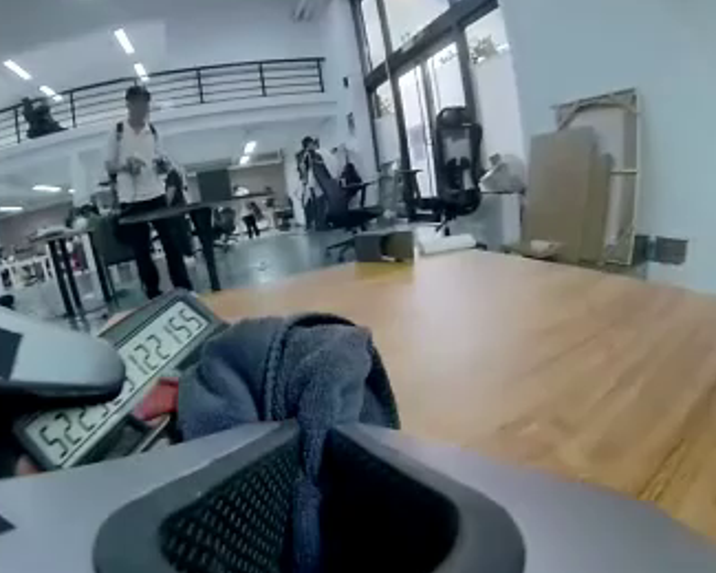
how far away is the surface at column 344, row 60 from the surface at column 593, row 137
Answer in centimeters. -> 474.1 centimeters.
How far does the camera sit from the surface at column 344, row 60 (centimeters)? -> 523.3 centimeters.
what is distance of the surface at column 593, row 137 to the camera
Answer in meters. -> 2.091 meters.
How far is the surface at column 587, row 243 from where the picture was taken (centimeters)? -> 218.8 centimeters.
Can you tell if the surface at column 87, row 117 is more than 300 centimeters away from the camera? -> Yep.
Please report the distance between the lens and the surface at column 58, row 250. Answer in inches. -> 96.8 inches.
